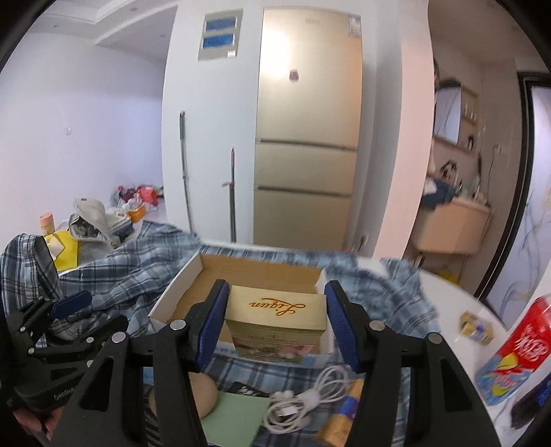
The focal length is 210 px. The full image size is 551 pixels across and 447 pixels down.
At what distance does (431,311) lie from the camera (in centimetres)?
27.7

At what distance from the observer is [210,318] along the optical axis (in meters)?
0.09

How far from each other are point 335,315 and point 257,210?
1.07 m

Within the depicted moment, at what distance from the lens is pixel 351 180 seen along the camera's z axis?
102.1 centimetres

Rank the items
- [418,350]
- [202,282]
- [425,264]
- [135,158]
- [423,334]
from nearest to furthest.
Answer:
[418,350] → [423,334] → [202,282] → [425,264] → [135,158]

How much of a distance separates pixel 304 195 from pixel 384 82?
3.345ft

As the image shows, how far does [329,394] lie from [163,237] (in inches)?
18.02

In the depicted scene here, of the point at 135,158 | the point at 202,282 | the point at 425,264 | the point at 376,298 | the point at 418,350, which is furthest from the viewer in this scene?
the point at 135,158

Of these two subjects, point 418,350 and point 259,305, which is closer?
point 418,350

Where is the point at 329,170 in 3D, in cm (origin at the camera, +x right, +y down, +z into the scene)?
(27.8, -29.9, 101.4)

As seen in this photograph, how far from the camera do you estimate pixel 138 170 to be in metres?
2.69

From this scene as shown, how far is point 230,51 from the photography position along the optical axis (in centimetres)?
116.5

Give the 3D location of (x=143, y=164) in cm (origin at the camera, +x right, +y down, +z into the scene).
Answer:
(-205.2, -101.8, 275.2)

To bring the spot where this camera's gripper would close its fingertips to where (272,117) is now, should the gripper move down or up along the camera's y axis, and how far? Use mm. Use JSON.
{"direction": "up", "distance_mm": 588}

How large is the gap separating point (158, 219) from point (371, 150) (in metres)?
2.41

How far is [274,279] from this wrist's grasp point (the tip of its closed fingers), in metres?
0.27

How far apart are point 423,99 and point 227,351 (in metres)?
1.42

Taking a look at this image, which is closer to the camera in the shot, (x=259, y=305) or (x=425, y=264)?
(x=259, y=305)

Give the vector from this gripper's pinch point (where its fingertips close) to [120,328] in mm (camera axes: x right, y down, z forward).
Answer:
(-139, 52, 7)

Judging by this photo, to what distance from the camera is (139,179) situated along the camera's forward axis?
9.014 feet

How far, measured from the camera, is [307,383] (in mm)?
209

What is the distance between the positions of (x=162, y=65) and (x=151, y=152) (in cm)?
157.1

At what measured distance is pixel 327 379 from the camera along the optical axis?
0.20 meters

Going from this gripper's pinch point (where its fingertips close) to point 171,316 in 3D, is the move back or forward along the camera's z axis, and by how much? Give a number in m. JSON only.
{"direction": "forward", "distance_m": 0.153}

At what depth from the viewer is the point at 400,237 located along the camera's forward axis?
1.20 m

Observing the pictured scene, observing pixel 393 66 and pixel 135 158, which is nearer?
pixel 393 66

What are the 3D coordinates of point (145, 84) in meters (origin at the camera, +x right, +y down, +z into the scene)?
(-1.986, -2.237, 2.207)
